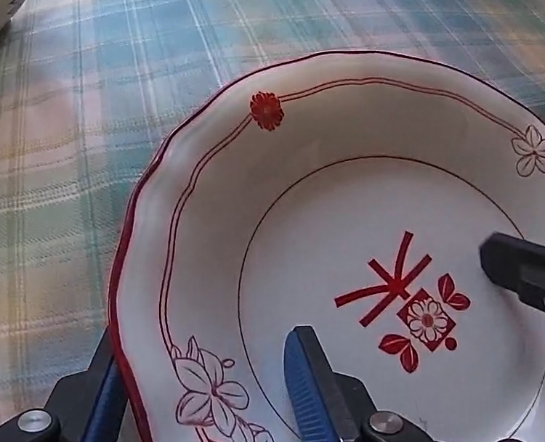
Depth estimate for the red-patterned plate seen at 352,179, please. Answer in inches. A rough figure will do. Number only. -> 6
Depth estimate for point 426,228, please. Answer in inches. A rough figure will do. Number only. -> 6
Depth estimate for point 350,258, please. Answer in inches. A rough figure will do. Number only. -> 6
